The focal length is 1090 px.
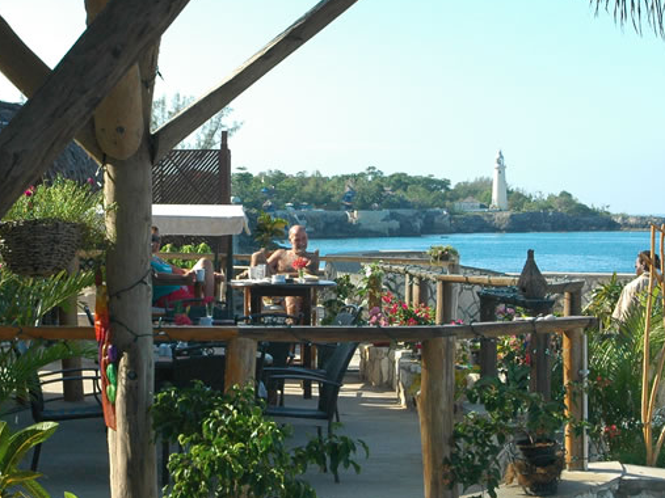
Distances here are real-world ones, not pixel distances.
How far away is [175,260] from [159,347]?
5.52 m

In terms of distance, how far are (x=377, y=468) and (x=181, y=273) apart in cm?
407

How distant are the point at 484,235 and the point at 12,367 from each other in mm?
75900

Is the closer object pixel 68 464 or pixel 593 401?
pixel 68 464

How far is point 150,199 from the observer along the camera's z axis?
364 centimetres

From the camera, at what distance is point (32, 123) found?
7.24ft

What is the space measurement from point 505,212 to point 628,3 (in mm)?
73273

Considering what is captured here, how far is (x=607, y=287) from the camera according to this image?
11.8 m

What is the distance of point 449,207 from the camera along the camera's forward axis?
241ft

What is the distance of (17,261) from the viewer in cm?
400

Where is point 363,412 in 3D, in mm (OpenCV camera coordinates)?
(232, 1235, 8287)

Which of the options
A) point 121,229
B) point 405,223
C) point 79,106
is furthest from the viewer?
point 405,223

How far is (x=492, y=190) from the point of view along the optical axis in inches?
3184

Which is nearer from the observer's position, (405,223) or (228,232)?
(228,232)

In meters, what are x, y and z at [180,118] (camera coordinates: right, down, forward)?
(-0.49, -0.42, 3.50)

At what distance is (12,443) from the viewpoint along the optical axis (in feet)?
14.3

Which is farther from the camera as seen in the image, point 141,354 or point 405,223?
point 405,223

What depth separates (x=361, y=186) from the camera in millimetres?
70793

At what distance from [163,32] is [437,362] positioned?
112 inches

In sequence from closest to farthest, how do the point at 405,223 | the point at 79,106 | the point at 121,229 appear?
the point at 79,106, the point at 121,229, the point at 405,223

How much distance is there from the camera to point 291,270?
412 inches

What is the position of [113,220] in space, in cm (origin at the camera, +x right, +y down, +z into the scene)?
(-73, -9, 355)

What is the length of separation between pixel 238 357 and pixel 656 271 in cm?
444
